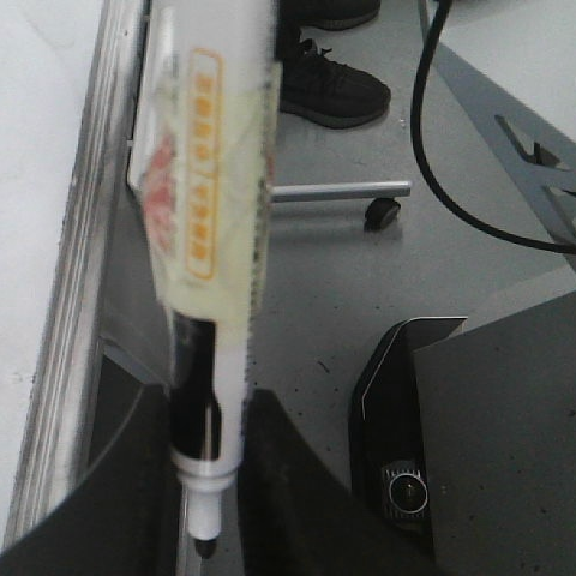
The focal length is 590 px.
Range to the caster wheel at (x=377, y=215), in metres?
1.106 m
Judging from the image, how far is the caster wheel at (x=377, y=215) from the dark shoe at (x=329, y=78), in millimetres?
312 mm
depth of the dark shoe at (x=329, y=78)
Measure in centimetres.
120.8 cm
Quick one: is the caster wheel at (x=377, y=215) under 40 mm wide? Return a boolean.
false
